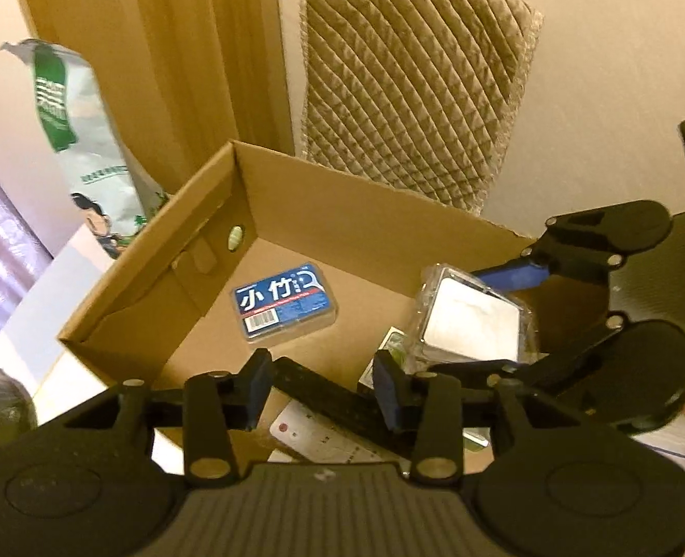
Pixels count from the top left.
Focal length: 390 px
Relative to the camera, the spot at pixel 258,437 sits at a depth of 288 mm.
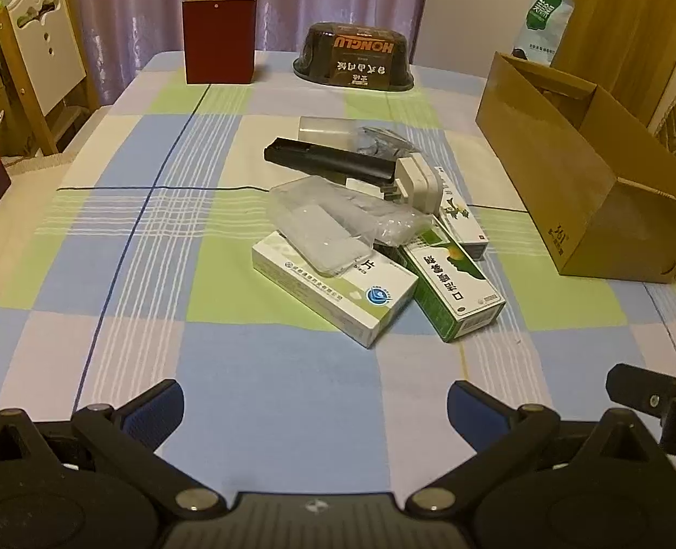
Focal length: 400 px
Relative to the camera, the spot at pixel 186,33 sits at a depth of 497 mm.
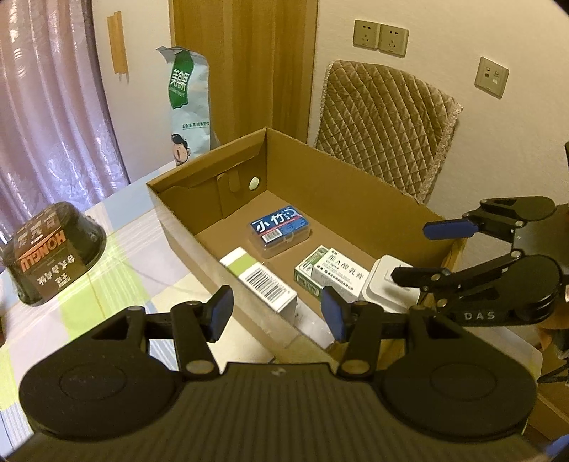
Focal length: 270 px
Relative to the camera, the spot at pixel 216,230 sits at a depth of 416 mm.
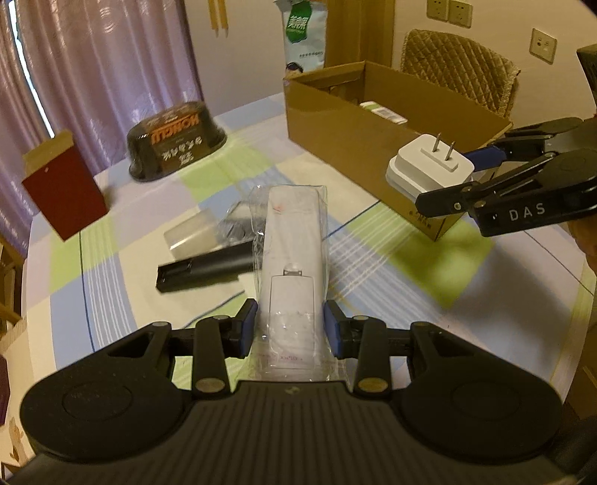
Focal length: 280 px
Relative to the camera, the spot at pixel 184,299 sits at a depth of 301 mm.
